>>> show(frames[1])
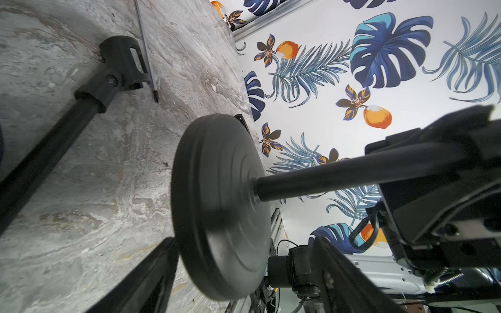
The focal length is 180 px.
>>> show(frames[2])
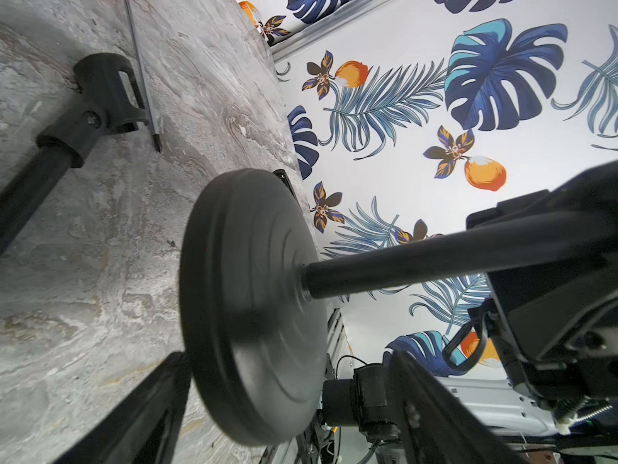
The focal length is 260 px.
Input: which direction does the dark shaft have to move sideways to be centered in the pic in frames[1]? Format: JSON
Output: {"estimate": "left"}
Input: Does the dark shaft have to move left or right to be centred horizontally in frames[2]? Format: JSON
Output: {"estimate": "left"}
